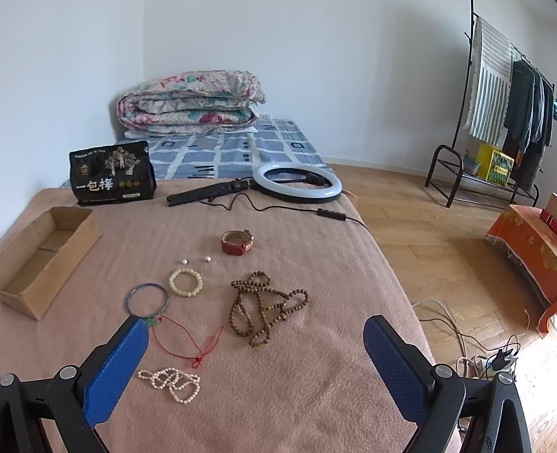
viewer distance to the spot at x=73, y=341: 25 centimetres
the spot at x=138, y=42 distance from viewpoint: 112 centimetres
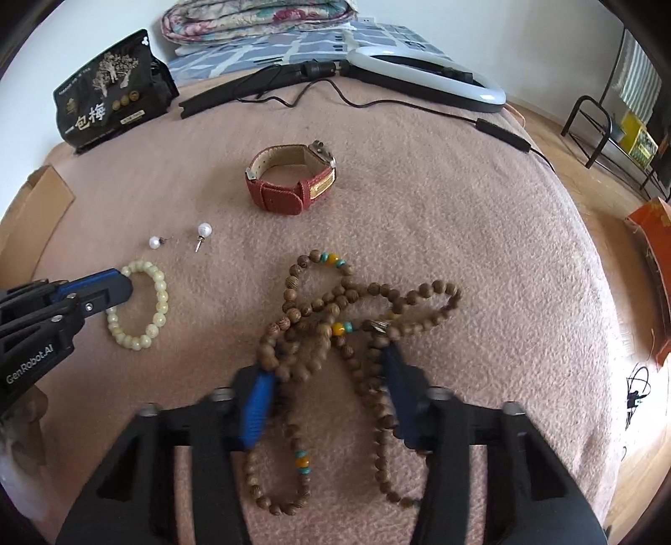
viewer distance to the spot at x=280, y=494: 9 centimetres
the spot at x=505, y=224 distance from viewpoint: 15 centimetres
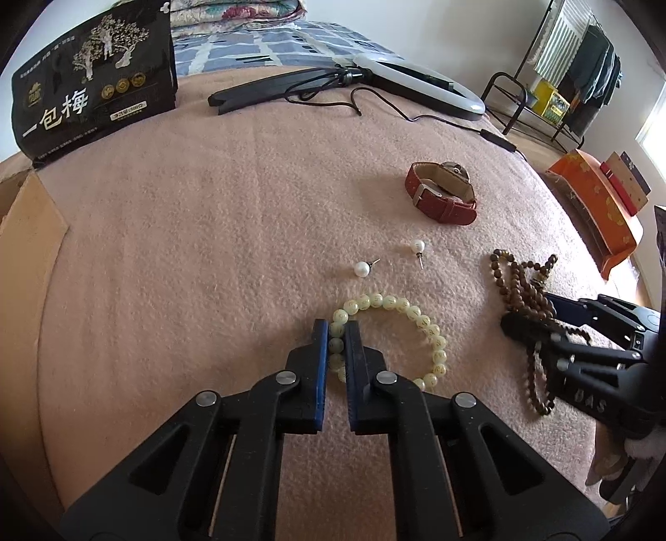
viewer distance to the spot at x=449, y=326: 13 centimetres
the spot at x=126, y=334 distance from viewpoint: 10 centimetres
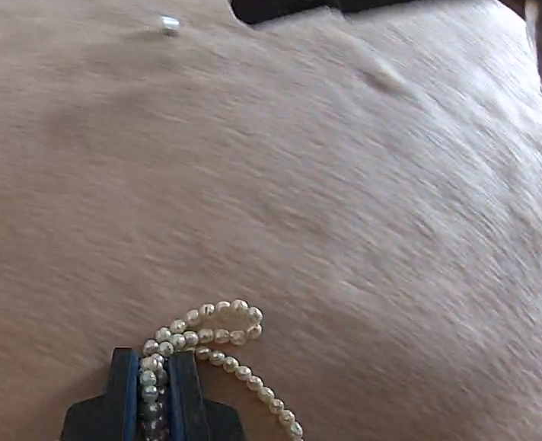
viewer distance to the spot at x=491, y=276: 16 centimetres
the spot at x=221, y=91 distance from viewpoint: 19 centimetres
